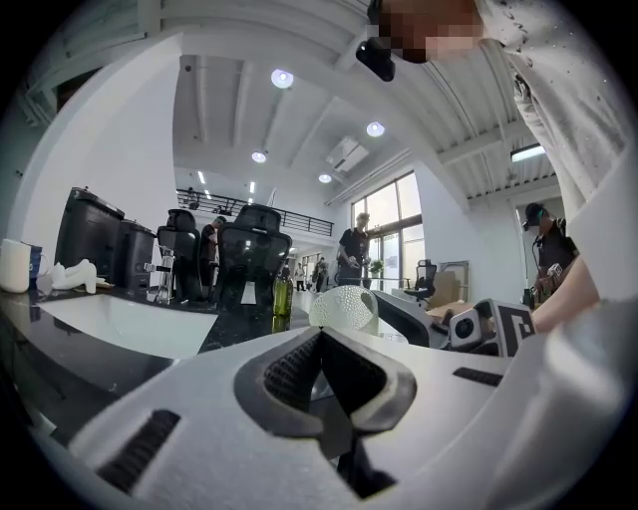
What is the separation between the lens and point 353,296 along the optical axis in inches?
6.50

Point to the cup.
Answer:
[343, 311]

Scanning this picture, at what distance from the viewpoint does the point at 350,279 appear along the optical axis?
210.3cm

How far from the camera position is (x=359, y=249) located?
2.133m
